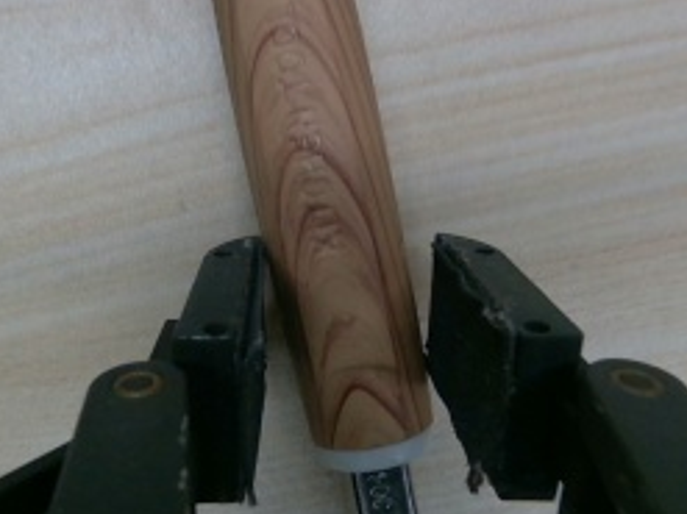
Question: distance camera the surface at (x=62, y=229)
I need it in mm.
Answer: About 134 millimeters

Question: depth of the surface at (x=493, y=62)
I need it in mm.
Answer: About 138 millimeters

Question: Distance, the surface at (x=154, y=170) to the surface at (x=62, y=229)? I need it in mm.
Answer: About 25 millimeters

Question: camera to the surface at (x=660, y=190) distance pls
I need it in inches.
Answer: About 5.7 inches

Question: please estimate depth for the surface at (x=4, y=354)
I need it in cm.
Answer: About 13.6 centimeters

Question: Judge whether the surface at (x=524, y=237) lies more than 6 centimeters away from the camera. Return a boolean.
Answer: True

